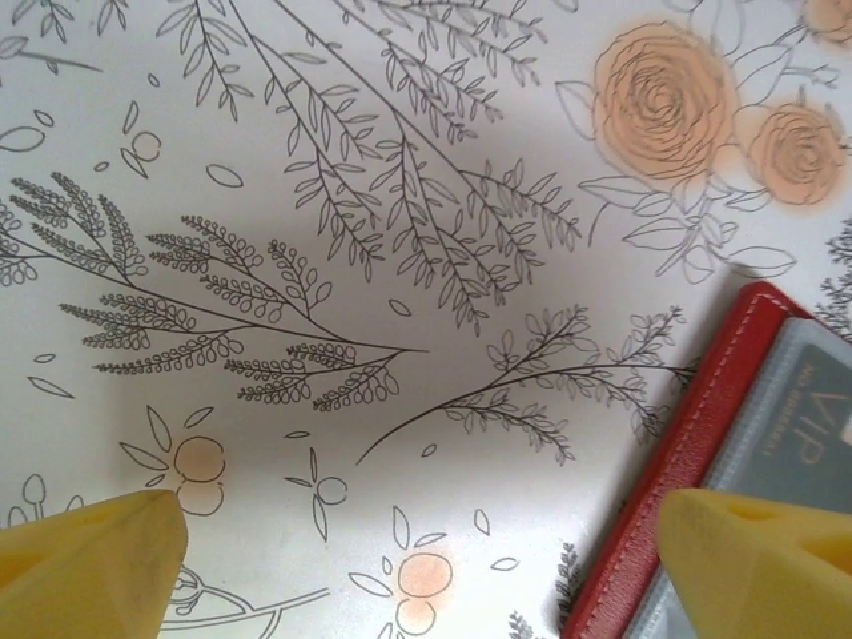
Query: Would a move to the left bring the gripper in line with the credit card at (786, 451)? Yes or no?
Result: no
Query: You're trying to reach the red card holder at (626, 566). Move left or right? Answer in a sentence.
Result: For alignment with the red card holder, the direction of travel is right.
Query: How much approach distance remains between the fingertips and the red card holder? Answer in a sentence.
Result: In the gripper's forward direction, the gap from the tips to the red card holder measures 16 mm.
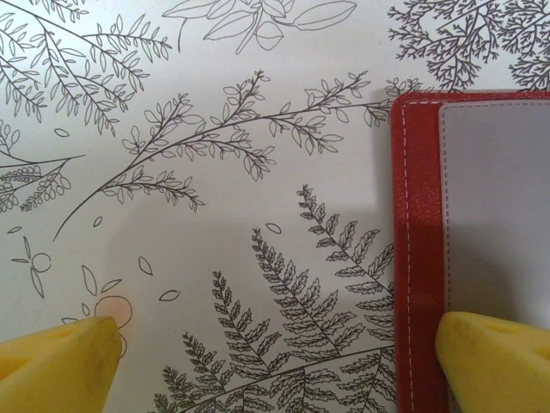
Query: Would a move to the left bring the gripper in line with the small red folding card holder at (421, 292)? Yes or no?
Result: no
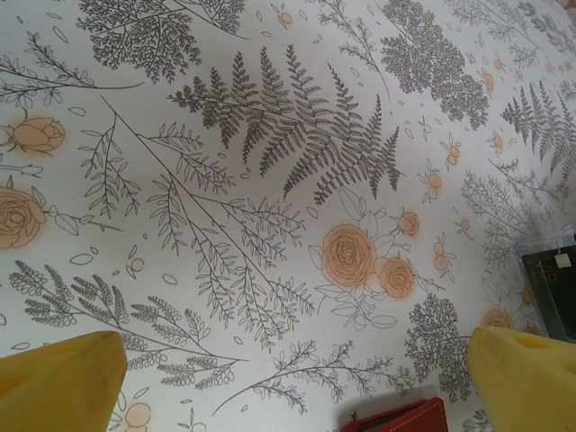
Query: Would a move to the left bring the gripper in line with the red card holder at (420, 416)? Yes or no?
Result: no
